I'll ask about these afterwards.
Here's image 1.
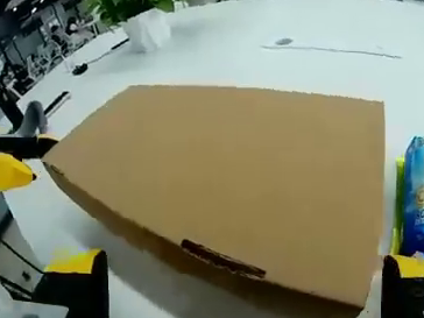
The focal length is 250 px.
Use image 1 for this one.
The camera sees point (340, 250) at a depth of 8.6 centimeters.
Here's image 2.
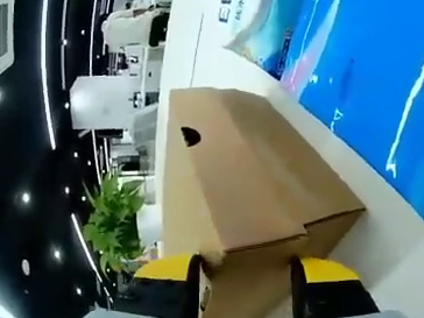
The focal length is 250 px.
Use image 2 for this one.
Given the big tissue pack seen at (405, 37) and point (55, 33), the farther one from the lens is point (55, 33).
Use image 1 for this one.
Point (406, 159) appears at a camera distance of 17.5 centimeters.
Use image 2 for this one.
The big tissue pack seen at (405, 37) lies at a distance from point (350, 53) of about 2.3 centimeters.
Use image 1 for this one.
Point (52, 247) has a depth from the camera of 28.1 centimeters.
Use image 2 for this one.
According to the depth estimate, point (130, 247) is 79.5 centimeters from the camera.
